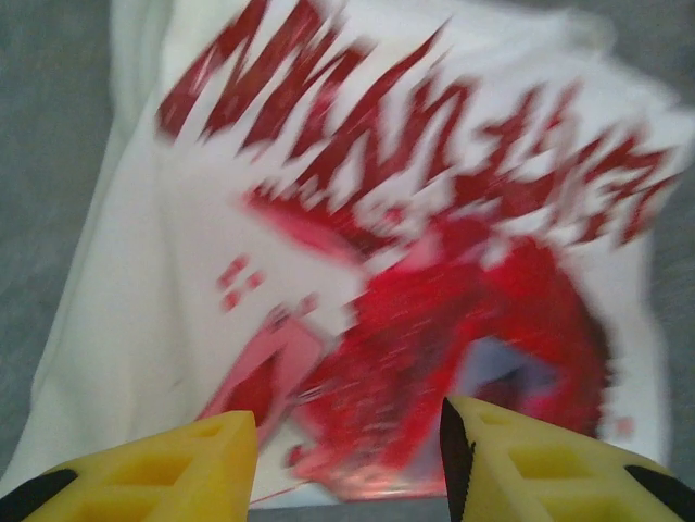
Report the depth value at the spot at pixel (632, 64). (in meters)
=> 0.28 m
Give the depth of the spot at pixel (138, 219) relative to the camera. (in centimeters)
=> 15 cm
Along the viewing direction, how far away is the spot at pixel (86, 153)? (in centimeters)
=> 15 cm
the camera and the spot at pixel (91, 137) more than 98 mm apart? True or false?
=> true
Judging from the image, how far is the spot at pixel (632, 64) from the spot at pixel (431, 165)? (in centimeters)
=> 21 cm
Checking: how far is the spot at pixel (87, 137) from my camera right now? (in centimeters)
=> 15 cm
